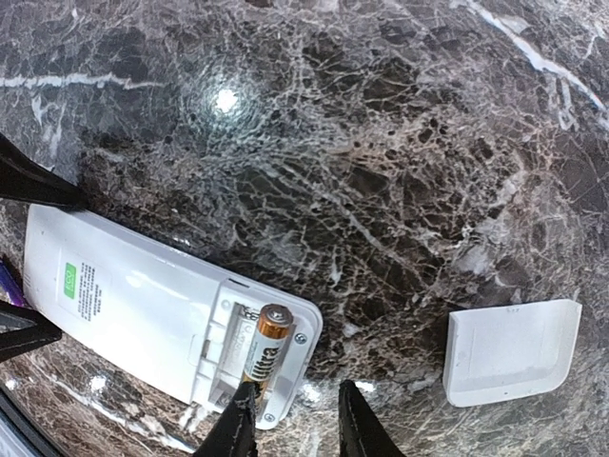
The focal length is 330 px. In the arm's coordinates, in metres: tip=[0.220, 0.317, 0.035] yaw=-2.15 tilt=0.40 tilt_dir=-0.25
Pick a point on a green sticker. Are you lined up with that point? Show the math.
Green sticker: at (70, 270)
Going straight down, the gripper lands at: (301, 378)
Gap right in the picture ≈ -0.094 m
Gap up in the picture ≈ 0.034 m
Picture right, in the arm's axes = (cos(yaw), sin(yaw)) = (cos(-2.15), sin(-2.15)) = (-0.547, -0.837)
Picture up, in the arm's axes = (-sin(yaw), cos(yaw)) = (0.837, -0.547)
Move = gap right · picture right + gap up · picture up = -0.094 · (-0.547, -0.837) + 0.034 · (0.837, -0.547) = (0.080, 0.060) m
Goal = tip + move = (0.220, 0.317) + (0.080, 0.060) = (0.300, 0.377) m
Length of the move = √(0.080² + 0.060²) = 0.100 m
Lined up (within 0.02 m)? 0.100 ≥ 0.02, so no
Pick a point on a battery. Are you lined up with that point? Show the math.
Battery: at (276, 319)
Going straight down, the gripper lands at: (301, 378)
Gap right in the picture ≈ -0.005 m
Gap up in the picture ≈ 0.026 m
Picture right, in the arm's axes = (cos(yaw), sin(yaw)) = (cos(-2.15), sin(-2.15)) = (-0.547, -0.837)
Picture up, in the arm's axes = (-sin(yaw), cos(yaw)) = (0.837, -0.547)
Move = gap right · picture right + gap up · picture up = -0.005 · (-0.547, -0.837) + 0.026 · (0.837, -0.547) = (0.024, -0.010) m
Goal = tip + move = (0.220, 0.317) + (0.024, -0.010) = (0.244, 0.307) m
Length of the move = √(0.024² + (-0.010)²) = 0.026 m
Lined up (within 0.02 m)? 0.026 ≥ 0.02, so no
